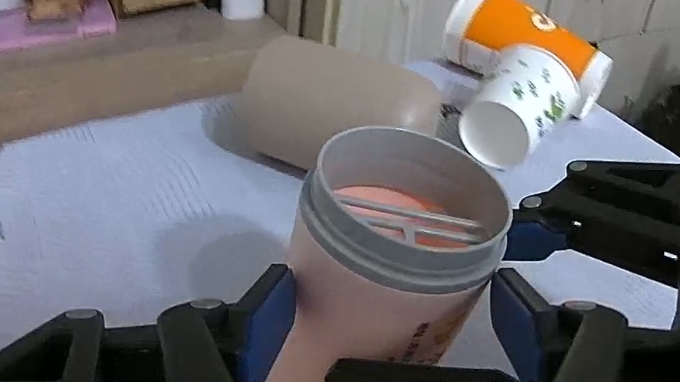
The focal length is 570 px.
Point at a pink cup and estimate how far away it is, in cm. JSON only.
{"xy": [382, 283], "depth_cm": 13.6}
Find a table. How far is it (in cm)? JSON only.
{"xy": [76, 222], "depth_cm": 28.1}
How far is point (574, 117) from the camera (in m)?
0.47
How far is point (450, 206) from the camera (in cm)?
16.9
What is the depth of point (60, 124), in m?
0.58
